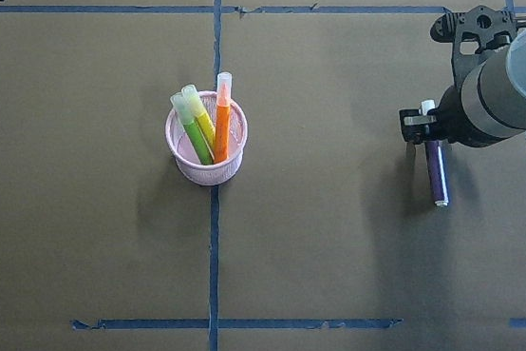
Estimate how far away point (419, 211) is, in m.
0.80
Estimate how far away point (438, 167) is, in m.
0.81
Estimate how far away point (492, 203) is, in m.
0.81
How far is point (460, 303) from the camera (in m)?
0.77
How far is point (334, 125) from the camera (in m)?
0.84
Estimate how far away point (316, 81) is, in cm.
86.2
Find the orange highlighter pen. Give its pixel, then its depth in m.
(222, 100), 0.741 m
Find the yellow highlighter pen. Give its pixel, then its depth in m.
(197, 106), 0.750 m
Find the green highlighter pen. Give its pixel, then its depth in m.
(179, 104), 0.736 m
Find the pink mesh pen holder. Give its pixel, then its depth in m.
(208, 99), 0.758 m
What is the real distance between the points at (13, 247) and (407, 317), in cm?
46.6
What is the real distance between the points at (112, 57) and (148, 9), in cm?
8.2
